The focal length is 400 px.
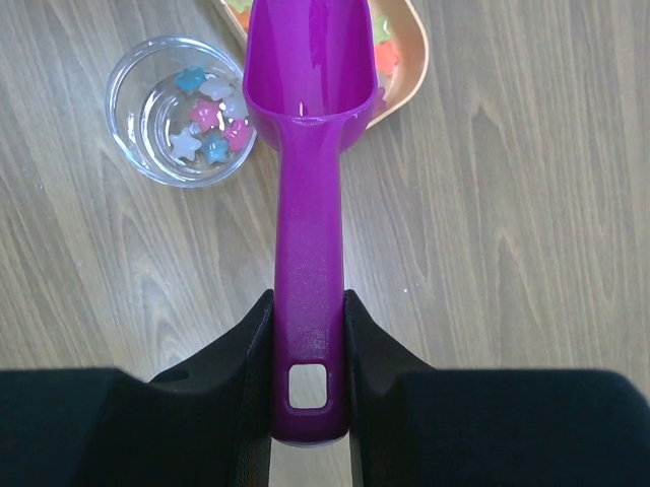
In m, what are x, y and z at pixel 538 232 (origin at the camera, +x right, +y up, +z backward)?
(0.181, 0.011, -0.339)

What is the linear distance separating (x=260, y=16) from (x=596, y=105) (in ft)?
0.959

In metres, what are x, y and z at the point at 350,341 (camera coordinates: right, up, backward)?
(0.006, -0.024, -0.098)

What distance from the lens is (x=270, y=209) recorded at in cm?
29.9

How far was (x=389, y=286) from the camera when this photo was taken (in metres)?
0.324

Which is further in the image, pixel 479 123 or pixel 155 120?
pixel 479 123

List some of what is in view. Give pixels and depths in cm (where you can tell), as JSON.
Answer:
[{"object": "small clear round cup", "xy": [123, 82]}, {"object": "magenta plastic scoop", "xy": [307, 122], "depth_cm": 15.2}]

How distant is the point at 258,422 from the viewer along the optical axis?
0.094 m

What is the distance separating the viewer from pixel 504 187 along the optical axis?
0.328 m

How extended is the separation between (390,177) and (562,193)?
15.4 cm

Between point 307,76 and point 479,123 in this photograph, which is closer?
point 307,76

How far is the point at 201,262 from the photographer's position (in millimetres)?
297

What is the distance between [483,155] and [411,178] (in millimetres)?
63

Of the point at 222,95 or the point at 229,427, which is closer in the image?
the point at 229,427

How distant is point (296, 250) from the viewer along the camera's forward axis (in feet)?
0.424

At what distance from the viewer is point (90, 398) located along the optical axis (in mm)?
34

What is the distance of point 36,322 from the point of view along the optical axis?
0.932 ft

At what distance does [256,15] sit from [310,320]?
0.154 metres
